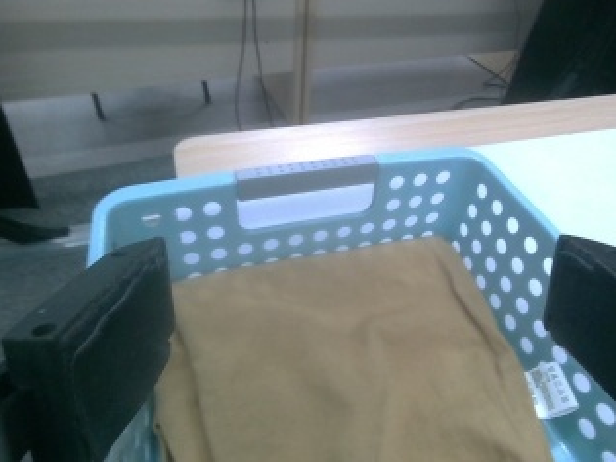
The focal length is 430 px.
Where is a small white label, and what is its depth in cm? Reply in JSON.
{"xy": [554, 400], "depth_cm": 19.5}
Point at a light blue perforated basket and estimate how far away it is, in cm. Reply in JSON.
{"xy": [257, 216], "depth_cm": 25.0}
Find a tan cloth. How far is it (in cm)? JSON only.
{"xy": [343, 363], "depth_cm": 21.1}
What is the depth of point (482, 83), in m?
1.964
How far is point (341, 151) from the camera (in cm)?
42.4
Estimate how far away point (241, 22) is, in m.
1.263
